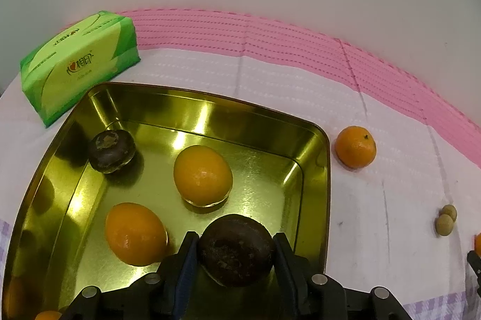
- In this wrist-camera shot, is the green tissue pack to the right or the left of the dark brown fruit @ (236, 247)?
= left
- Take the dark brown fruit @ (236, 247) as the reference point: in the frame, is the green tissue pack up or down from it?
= up
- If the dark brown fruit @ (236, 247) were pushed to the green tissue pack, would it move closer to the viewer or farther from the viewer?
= farther
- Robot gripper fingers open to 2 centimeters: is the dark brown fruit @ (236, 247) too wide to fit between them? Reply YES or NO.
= YES
